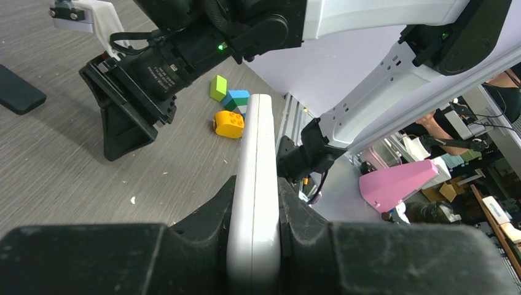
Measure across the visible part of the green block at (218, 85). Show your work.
Real size ≈ 5.7 cm
Edge pixels: (217, 101), (219, 75)
Size in pixels = √((219 - 217)² + (101 - 75)²) = 26 px
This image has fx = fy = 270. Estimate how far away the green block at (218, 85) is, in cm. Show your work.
Depth = focal length × real size / size in pixels = 270 × 5.7 / 26 = 59.2 cm
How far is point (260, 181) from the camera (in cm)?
10.2
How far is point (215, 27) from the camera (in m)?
0.266
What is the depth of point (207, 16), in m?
0.252
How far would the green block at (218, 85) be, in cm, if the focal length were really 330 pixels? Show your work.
Depth = focal length × real size / size in pixels = 330 × 5.7 / 26 = 72.3 cm
